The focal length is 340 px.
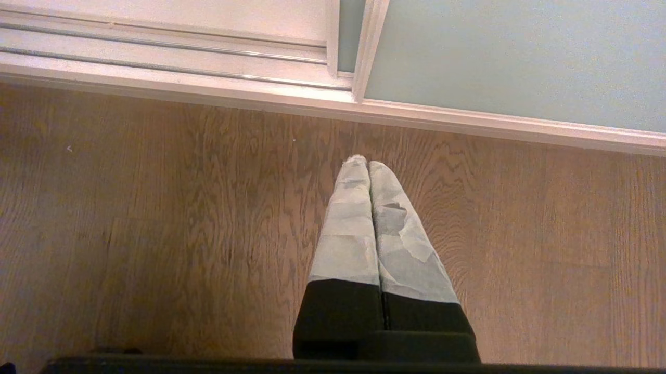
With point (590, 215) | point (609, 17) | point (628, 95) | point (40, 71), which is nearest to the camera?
point (609, 17)

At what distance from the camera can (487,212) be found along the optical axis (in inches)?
25.49

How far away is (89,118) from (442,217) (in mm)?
692

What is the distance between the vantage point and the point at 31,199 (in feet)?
1.993

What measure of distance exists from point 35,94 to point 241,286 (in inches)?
20.96

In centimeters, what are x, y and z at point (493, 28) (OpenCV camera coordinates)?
(15.2, -15.3, 32.1)

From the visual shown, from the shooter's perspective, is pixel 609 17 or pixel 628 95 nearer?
pixel 609 17

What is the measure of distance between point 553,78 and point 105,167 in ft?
2.404

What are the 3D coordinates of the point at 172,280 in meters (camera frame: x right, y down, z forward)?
(-0.297, 0.170, 0.605)

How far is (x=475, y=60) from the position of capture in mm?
386

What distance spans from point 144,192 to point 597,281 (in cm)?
88.3

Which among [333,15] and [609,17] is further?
[333,15]

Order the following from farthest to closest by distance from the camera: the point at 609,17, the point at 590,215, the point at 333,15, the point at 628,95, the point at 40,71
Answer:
1. the point at 590,215
2. the point at 40,71
3. the point at 628,95
4. the point at 333,15
5. the point at 609,17

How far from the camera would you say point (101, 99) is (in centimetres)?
62.5

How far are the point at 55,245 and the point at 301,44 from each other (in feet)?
1.882

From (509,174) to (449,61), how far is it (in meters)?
0.356

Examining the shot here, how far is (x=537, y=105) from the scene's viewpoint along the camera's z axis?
498 mm

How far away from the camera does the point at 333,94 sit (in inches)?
22.48

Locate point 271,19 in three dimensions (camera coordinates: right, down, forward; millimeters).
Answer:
(-108, -283, 563)

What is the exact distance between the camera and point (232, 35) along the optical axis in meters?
0.565

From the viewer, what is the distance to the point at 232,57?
22.30 inches

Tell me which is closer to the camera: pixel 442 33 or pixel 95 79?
pixel 442 33

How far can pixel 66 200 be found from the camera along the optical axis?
609 millimetres
